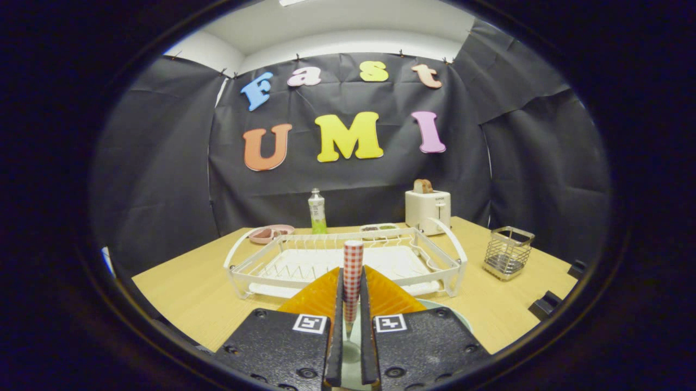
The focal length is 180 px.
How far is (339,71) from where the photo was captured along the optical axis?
0.823 metres

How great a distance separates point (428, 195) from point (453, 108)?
0.817 metres

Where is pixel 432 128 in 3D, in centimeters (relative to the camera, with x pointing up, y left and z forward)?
(47.3, -45.5, 85.6)

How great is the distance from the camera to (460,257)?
22.4 centimetres

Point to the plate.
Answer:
[462,316]

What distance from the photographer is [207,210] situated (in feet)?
2.595

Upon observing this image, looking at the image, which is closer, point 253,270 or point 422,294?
point 422,294

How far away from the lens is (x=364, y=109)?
0.856m

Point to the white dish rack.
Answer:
(310, 265)

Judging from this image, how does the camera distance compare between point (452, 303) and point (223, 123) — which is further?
point (223, 123)

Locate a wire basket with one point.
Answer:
[508, 252]

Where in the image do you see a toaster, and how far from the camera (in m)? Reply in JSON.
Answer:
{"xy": [428, 209], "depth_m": 0.553}

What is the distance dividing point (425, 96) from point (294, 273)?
3.998ft

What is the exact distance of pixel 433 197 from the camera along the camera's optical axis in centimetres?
54.5

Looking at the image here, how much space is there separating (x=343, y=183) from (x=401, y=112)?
57.9cm

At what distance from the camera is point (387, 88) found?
33.28 inches

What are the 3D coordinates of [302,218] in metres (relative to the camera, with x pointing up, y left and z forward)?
(-0.109, 0.265, 0.891)

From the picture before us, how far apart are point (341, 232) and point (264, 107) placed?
0.958m

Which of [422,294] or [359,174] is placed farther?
[359,174]

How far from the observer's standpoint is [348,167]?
880 mm

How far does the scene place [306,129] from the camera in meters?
0.855
